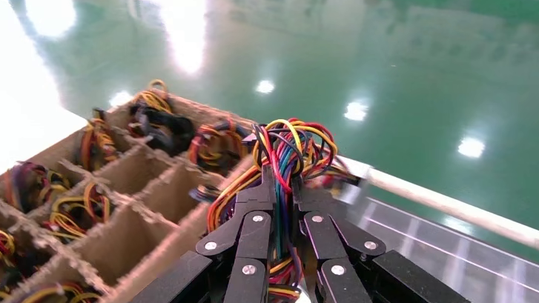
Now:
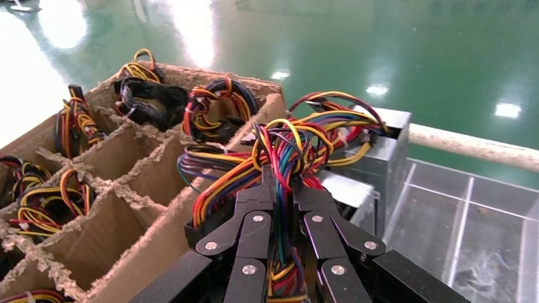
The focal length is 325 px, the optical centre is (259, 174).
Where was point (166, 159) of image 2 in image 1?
[174, 182]
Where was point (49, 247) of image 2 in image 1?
[78, 248]
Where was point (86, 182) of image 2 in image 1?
[104, 194]
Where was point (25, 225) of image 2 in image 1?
[56, 227]
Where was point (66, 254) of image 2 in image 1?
[88, 255]
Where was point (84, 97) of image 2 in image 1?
[105, 118]
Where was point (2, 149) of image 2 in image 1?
[32, 158]
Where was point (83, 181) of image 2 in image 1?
[102, 193]
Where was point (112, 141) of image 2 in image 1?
[127, 160]
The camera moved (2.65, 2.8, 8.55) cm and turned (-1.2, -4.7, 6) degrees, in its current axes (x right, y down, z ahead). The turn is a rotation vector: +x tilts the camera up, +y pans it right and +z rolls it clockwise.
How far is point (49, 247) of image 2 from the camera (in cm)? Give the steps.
Match in image 1: (78, 248)
Lens distortion: small
Corrected for the turn = (78, 248) rotated by (1.2, 4.7, -6) degrees = (120, 254)
Disparity in x = 120 − 49 = 71 px
Pixels from centre = 120 − 259 = -139 px
Depth = (focal length × move right − pixels from centre × move ahead) ÷ disparity = (325 × 2.65 − (-139) × 8.55) ÷ 71 = (861.25 − (-1188.45)) ÷ 71 = 2049.7 ÷ 71 = 28.9 cm
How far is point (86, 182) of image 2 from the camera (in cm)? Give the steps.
Match in image 1: (104, 194)
Lens distortion: small
Corrected for the turn = (104, 194) rotated by (1.2, 4.7, -6) degrees = (138, 201)
Disparity in x = 138 − 86 = 52 px
Pixels from centre = 138 − 259 = -121 px
Depth = (focal length × move right − pixels from centre × move ahead) ÷ disparity = (325 × 2.65 − (-121) × 8.55) ÷ 52 = (861.25 − (-1034.55)) ÷ 52 = 1895.8 ÷ 52 = 36.5 cm
